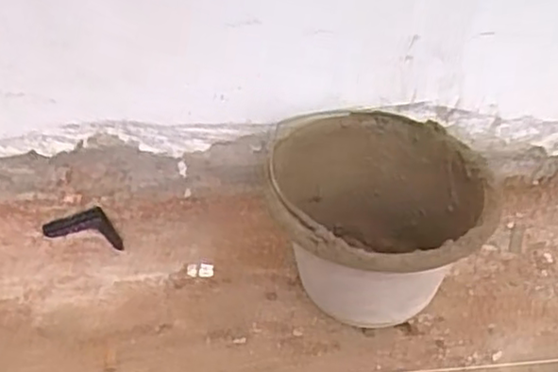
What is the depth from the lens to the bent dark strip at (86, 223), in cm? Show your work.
Edges: (42, 225), (123, 239)
Real size parallel to the image plane: about 10.5 cm
Apparent size = sqrt((123 - 42)^2 + (239 - 225)^2) = 82 px
Focal length: about 680 px
Distance = focal length * real size / apparent size = 680 * 10.5 / 82 = 87.1 cm
